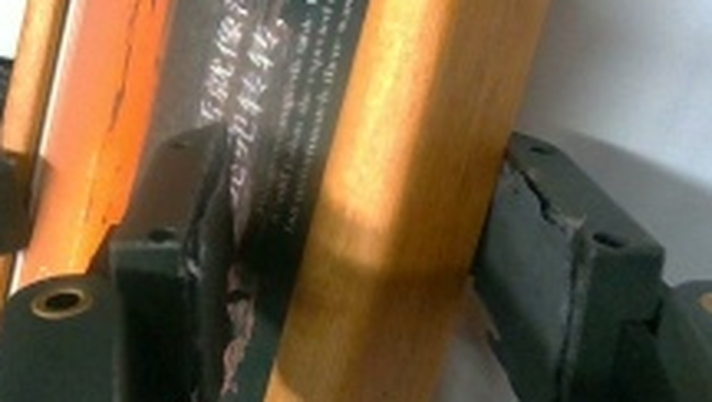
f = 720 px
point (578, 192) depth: 7.9 cm
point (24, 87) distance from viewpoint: 15.8 cm
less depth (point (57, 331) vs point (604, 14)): point (57, 331)
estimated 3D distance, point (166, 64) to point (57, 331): 6.5 cm
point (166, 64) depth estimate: 11.6 cm
